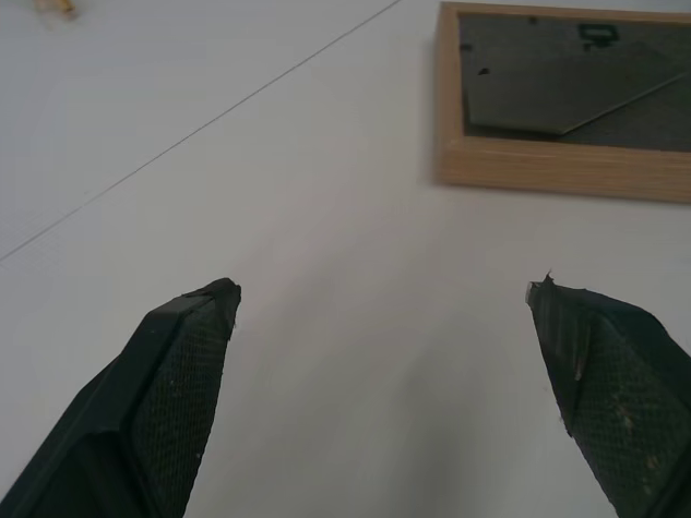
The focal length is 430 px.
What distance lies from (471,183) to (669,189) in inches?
3.35

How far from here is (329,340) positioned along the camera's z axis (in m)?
0.155

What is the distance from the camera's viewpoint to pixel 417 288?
0.169 m

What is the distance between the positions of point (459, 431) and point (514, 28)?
0.224 m

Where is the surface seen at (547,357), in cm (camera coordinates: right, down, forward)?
(4.2, 2.1, 8.9)

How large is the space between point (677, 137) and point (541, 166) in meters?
0.063

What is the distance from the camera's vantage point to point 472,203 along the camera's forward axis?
0.197m

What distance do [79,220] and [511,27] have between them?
252 millimetres

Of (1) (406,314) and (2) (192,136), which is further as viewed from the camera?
(2) (192,136)

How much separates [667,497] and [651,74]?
0.230 meters

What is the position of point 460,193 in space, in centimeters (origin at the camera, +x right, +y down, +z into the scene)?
(5.3, -3.0, 20.0)

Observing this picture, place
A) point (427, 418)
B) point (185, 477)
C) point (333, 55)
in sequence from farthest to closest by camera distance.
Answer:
point (333, 55)
point (427, 418)
point (185, 477)

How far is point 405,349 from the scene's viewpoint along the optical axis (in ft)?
0.499

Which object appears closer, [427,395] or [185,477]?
[185,477]

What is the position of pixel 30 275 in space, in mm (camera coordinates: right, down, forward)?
(-139, 7, 187)

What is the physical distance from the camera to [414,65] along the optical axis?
0.854ft

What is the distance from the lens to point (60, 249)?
19.3 cm

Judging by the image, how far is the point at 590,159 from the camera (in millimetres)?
181

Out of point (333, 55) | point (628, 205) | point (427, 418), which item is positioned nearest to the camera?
point (427, 418)

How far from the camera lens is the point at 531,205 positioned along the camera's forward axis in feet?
0.637

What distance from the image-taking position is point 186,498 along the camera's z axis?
72 millimetres

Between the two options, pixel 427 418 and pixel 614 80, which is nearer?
pixel 427 418

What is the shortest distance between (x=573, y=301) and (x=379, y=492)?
81 millimetres
